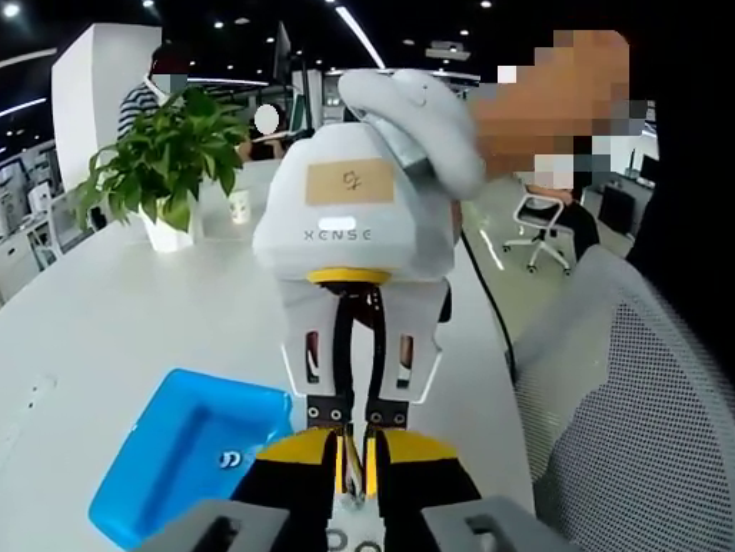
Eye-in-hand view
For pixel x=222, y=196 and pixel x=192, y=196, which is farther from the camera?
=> pixel x=222, y=196
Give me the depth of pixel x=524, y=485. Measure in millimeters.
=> 181
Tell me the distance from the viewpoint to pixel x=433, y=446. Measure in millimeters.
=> 86
